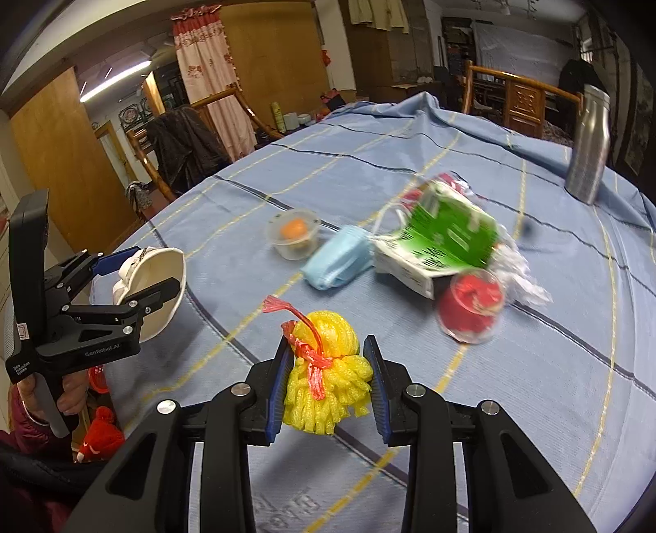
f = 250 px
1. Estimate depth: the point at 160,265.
19.1cm
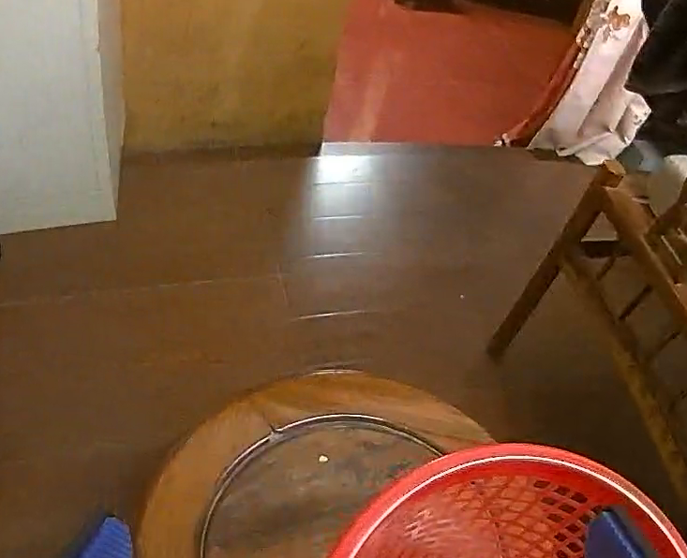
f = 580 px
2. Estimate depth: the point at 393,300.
109.6cm
